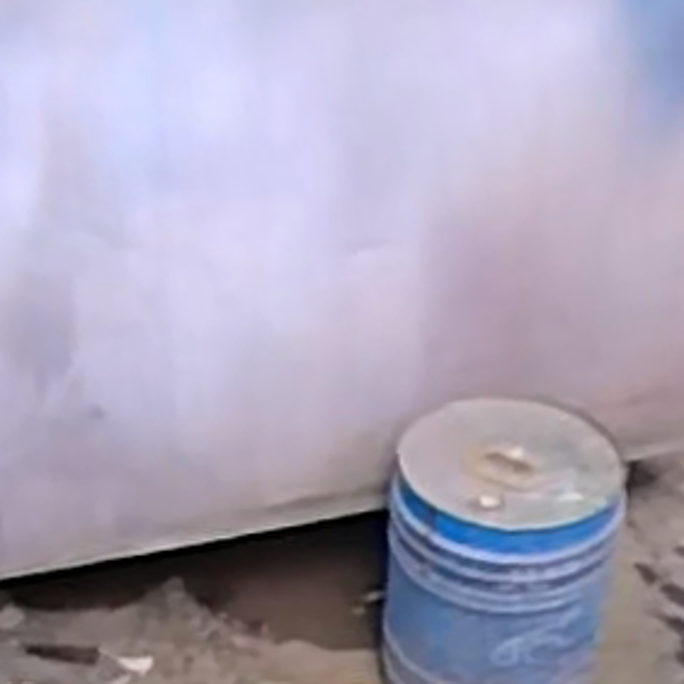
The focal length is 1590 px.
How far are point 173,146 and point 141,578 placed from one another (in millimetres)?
825

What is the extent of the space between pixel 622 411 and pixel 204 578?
0.632 meters

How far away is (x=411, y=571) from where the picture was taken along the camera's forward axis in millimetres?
1880

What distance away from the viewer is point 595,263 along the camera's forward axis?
1.853 metres

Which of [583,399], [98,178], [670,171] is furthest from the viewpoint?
[583,399]

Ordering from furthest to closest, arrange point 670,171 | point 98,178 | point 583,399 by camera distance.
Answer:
point 583,399
point 670,171
point 98,178

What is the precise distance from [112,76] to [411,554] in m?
0.674

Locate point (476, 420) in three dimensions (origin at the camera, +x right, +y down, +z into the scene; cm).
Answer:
(16.4, 9.6, 192.7)

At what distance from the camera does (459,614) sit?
1.849 metres

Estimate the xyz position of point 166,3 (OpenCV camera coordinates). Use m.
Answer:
(-0.164, -0.316, 1.500)

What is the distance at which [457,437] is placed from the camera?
6.303 ft

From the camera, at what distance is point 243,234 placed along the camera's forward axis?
5.572ft

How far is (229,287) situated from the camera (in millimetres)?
1748

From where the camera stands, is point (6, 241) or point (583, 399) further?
point (583, 399)

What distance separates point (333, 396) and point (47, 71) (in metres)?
0.557

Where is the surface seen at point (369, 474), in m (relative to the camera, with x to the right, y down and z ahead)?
(0.034, 0.162, 1.943)

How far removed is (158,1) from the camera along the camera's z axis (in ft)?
4.935

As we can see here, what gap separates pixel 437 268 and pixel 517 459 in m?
0.258

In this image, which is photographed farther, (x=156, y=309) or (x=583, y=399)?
(x=583, y=399)

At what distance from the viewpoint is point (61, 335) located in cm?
173.1

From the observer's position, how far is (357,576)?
2163mm

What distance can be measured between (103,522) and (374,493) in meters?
0.347
